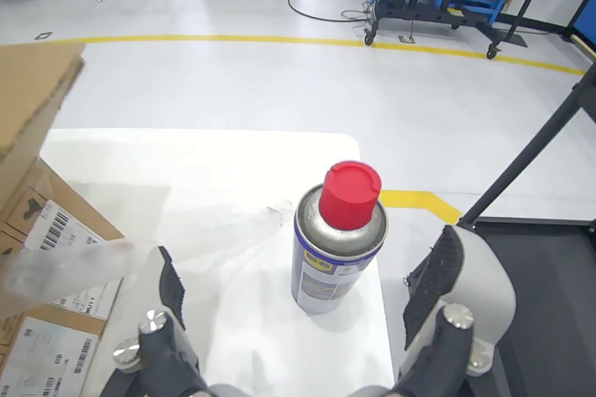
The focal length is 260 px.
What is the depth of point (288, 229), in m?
0.35
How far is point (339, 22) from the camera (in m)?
2.07
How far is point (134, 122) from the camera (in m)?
1.37
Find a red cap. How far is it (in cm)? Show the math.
Pixel: (353, 184)
Edge pixels: (339, 228), (359, 162)
Size in the image = sqrt((359 - 339)^2 + (228 - 162)^2) = 69 px
Actual size: about 4.1 cm
Distance = focal length * actual size / size in the image = 260 * 4.1 / 69 = 15.4 cm
